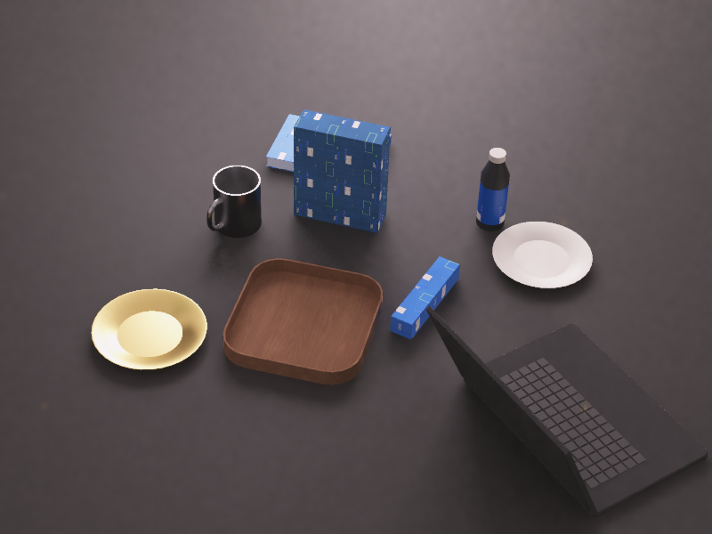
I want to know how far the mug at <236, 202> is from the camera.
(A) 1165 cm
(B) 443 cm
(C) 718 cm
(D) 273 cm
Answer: D
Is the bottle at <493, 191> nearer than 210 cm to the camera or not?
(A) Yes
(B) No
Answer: B
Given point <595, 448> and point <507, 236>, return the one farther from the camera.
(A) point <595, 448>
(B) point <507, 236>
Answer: B
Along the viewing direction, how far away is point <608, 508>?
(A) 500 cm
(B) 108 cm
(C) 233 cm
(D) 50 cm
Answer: C
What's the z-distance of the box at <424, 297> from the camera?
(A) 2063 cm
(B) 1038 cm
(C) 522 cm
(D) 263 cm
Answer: D
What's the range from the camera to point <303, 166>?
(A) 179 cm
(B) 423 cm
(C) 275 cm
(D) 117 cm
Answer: C
